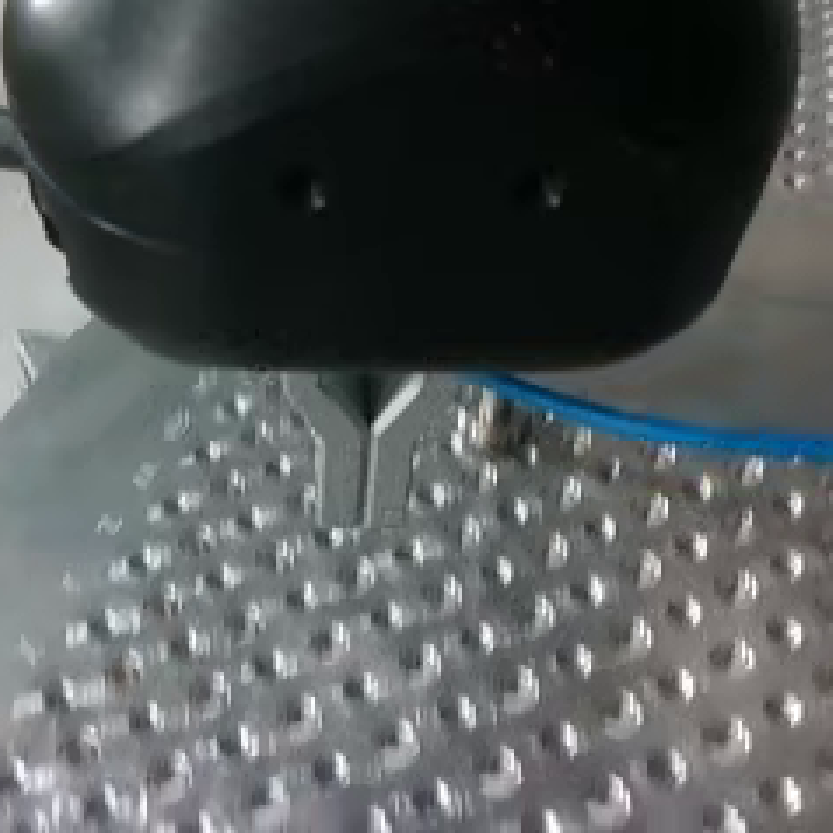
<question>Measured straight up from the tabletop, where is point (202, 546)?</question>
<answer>around 0.0in</answer>
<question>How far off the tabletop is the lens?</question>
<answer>around 7.5in</answer>
